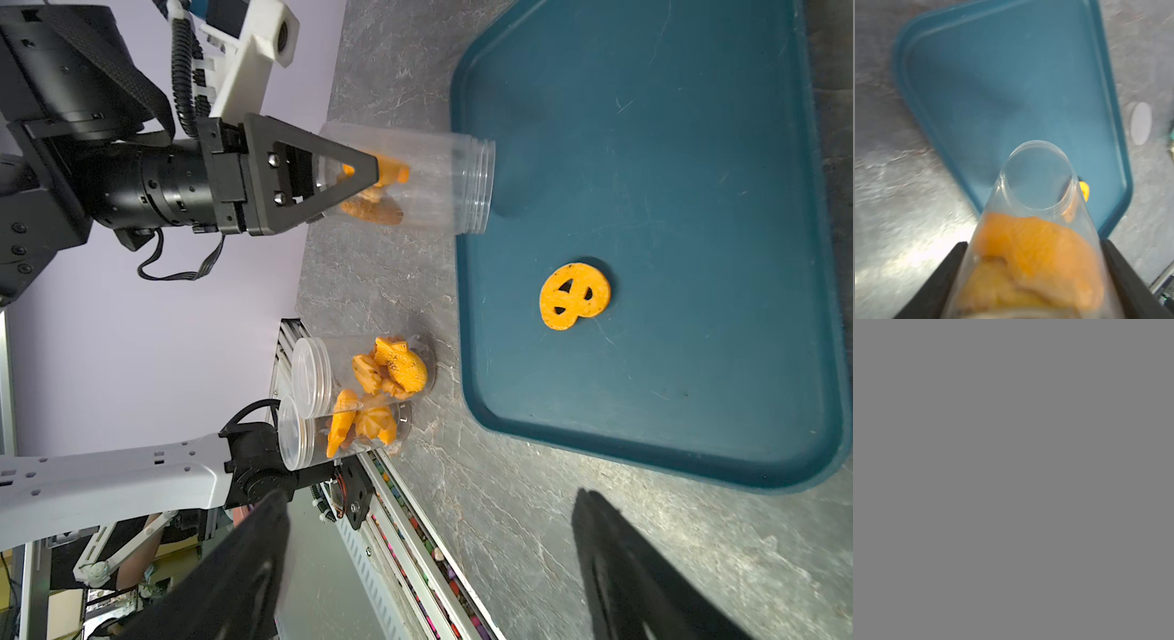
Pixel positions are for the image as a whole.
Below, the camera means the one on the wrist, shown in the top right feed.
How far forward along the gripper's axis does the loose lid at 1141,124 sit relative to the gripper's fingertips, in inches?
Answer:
The loose lid at 1141,124 is 9.2 inches ahead.
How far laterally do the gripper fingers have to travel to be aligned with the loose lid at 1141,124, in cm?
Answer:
Roughly 18.4 centimetres right for the loose lid at 1141,124.
